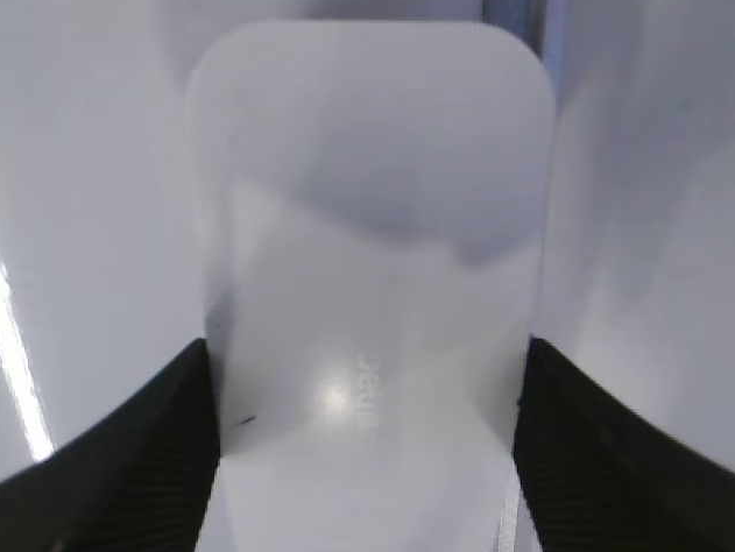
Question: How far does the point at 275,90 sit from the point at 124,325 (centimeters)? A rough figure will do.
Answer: about 9 centimeters

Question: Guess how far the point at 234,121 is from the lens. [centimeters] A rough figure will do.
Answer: about 9 centimeters

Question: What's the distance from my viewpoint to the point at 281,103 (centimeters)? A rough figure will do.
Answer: about 9 centimeters

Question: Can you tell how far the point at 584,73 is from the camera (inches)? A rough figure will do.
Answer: about 6 inches

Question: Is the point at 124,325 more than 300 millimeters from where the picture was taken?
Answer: nope

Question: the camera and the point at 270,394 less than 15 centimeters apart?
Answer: yep

